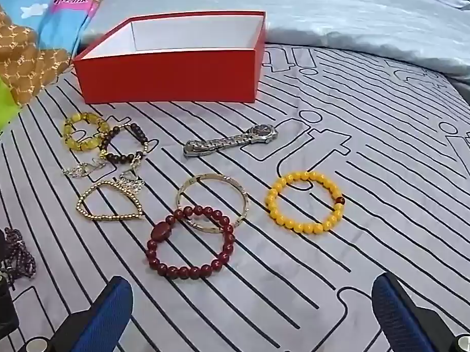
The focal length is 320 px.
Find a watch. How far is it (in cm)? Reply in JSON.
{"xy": [230, 140], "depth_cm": 30.2}
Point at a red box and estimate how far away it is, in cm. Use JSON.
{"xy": [169, 76], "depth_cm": 33.4}
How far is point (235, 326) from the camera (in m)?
0.185
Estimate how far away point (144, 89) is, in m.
0.349
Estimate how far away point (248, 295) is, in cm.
20.0
